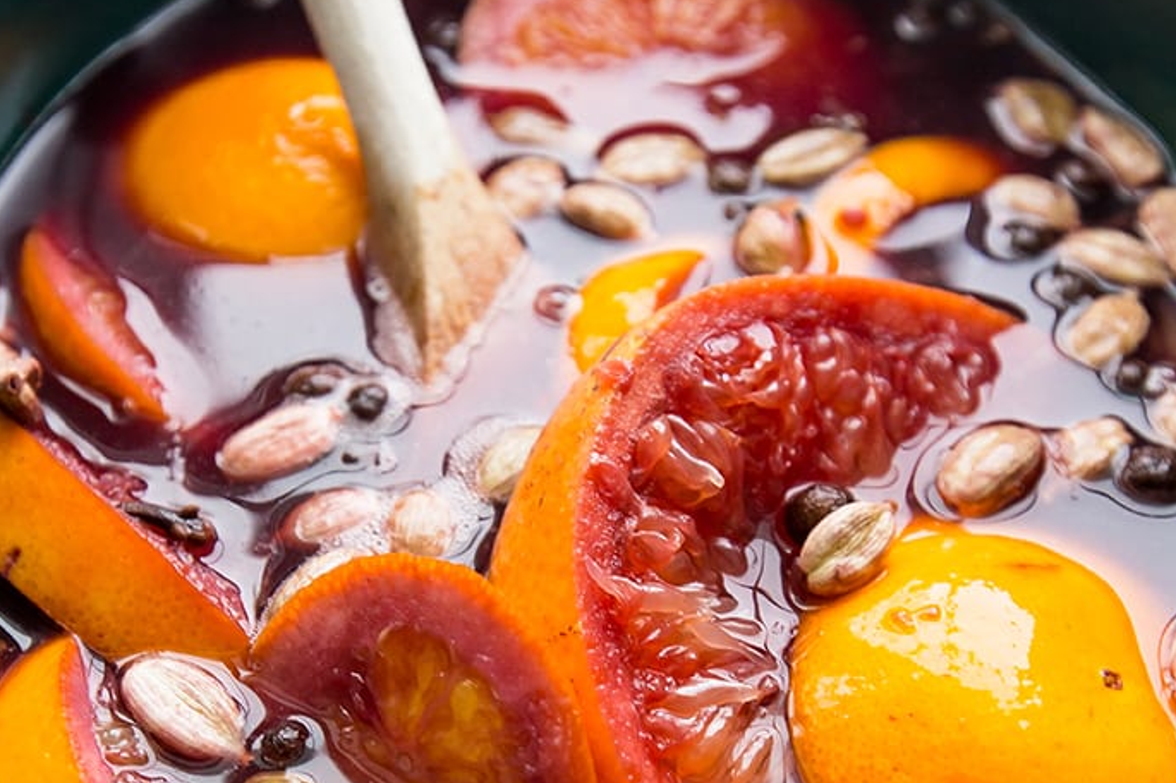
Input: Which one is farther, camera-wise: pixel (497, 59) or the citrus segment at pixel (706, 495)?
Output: pixel (497, 59)
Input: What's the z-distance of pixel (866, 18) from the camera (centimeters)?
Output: 39.2 centimeters
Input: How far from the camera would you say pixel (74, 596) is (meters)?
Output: 0.324 meters
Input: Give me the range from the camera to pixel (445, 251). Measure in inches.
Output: 13.9 inches
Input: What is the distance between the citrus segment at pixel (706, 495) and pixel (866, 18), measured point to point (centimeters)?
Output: 9.1 centimeters
